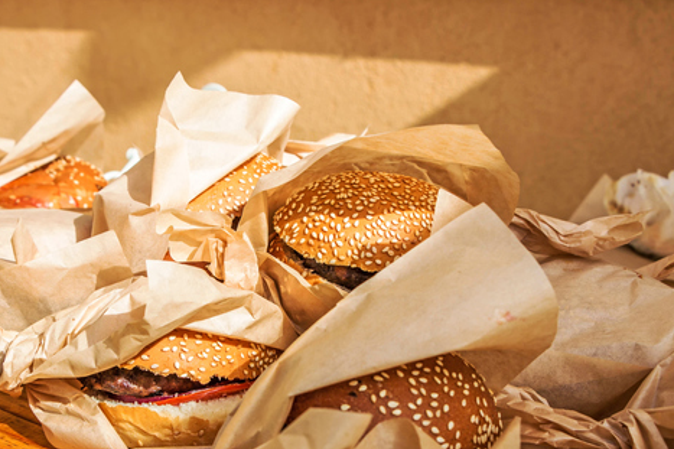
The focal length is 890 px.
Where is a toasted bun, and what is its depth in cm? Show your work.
Position in the image: (422, 403)
Endpoints: (296, 396), (498, 413)
Size in pixels = √((498 - 296)² + (413 - 396)²) = 203 px
Actual size ≈ 10.4 cm
Distance from the camera = focal length · actual size / size in pixels = 890 · 10.4 / 203 = 45.6 cm
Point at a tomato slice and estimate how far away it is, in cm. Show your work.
Position in the image: (204, 394)
Endpoints: (150, 403), (251, 384)
Size in pixels = √((251 - 150)² + (403 - 384)²) = 103 px
Actual size ≈ 5.8 cm
Distance from the camera = focal length · actual size / size in pixels = 890 · 5.8 / 103 = 50.1 cm
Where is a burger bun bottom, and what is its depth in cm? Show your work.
Position in the image: (169, 420)
Endpoints: (111, 423), (228, 416)
Size in pixels = √((228 - 111)² + (423 - 416)²) = 117 px
Actual size ≈ 6.5 cm
Distance from the camera = focal length · actual size / size in pixels = 890 · 6.5 / 117 = 49.4 cm
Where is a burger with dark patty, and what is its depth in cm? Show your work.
Position in the image: (178, 387)
Endpoints: (103, 412), (277, 354)
Size in pixels = √((277 - 103)² + (412 - 354)²) = 183 px
Actual size ≈ 10.3 cm
Distance from the camera = focal length · actual size / size in pixels = 890 · 10.3 / 183 = 50.1 cm
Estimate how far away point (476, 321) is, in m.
0.42
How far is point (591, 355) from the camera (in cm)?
54.6
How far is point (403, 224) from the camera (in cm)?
54.3
